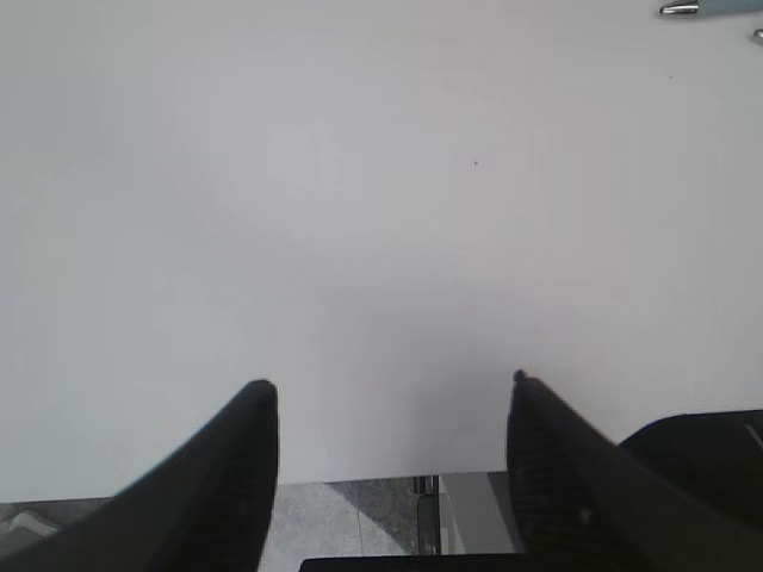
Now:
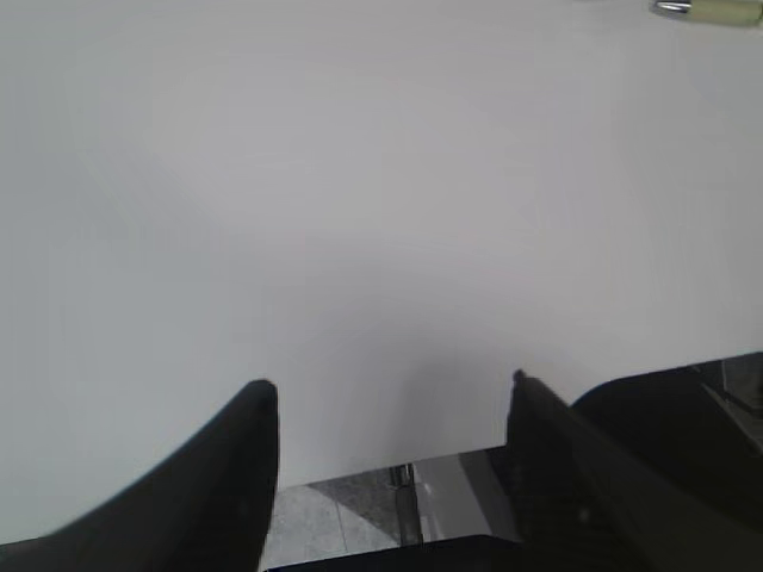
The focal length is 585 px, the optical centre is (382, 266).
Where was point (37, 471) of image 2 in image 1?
[94, 437]
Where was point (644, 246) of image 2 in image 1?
[714, 283]
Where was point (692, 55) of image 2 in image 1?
out of view
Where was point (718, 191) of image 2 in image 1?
out of view
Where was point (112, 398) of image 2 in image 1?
[172, 376]
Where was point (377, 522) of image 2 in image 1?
[394, 528]
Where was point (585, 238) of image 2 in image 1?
[654, 270]
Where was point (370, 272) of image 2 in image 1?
[431, 281]
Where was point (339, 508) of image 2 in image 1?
[358, 509]
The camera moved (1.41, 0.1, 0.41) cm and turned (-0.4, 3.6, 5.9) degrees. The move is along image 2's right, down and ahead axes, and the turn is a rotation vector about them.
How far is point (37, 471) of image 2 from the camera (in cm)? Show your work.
Same point in image 1: (94, 437)
Lens distortion: small
Corrected for the turn = (94, 437) rotated by (0.4, -3.6, -5.9) degrees = (67, 470)
Disparity in x = 67 - 37 = 30 px
Pixels from centre = 67 - 382 = -315 px
Depth = (focal length · move right - pixels from centre · move ahead) / disparity = (585 · 1.41 - (-315) · 0.41) / 30 = (824.85 - (-129.15)) / 30 = 954 / 30 = 31.8 cm
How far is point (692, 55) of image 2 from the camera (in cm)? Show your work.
Same point in image 1: out of view, so can't triangulate
Depth ≈ 31.5 cm
